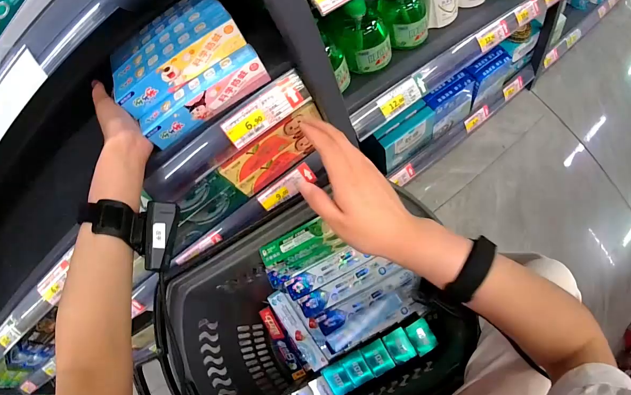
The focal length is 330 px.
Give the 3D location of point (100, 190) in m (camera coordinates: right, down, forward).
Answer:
(-0.209, -0.008, 0.272)

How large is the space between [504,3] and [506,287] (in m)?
0.571

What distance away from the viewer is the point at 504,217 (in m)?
0.788

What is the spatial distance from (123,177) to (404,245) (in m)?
0.275

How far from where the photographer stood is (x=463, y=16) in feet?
1.649

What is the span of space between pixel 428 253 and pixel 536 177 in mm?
742

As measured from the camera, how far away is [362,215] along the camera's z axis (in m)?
0.284

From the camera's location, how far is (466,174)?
2.793ft

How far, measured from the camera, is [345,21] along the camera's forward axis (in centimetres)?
45.2

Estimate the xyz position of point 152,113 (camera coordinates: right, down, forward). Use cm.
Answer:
(-17.8, -9.3, 32.2)

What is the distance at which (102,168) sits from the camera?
279 mm

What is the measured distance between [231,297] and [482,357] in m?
0.514

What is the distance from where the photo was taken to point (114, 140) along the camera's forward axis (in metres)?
0.286

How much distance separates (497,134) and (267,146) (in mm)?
722

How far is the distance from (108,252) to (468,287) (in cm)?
33.4

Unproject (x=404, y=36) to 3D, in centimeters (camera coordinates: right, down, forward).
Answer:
(14.7, -25.5, 46.8)

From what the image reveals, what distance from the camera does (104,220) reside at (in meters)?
0.256

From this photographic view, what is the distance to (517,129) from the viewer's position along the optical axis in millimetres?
828
